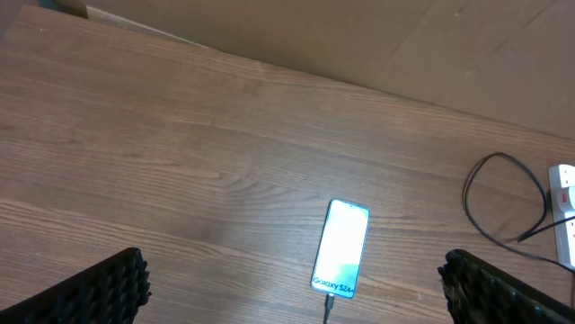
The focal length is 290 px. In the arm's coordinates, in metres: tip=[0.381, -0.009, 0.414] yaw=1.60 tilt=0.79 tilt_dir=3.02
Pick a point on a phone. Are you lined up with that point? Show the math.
Phone: pixel (338, 260)
Spot straight below the gripper: (246, 262)
Error right in the picture: about 0.156 m
Error up in the picture: about 0.004 m
Picture right, in the arm's axes = (cos(yaw), sin(yaw)) = (cos(1.60), sin(1.60)) = (-0.029, 1.000)
Picture up, in the arm's axes = (-sin(yaw), cos(yaw)) = (-1.000, -0.029)
Move = error right * picture right + error up * picture up = 0.156 * (-0.029, 1.000) + 0.004 * (-1.000, -0.029) = (-0.009, 0.156) m
New position = tip + move = (0.381, -0.009) + (-0.009, 0.156) = (0.372, 0.147) m
Distance to move = sqrt((-0.009)^2 + 0.156^2) = 0.156 m
Lined up (within 0.02 m)? 0.156 >= 0.02, so no
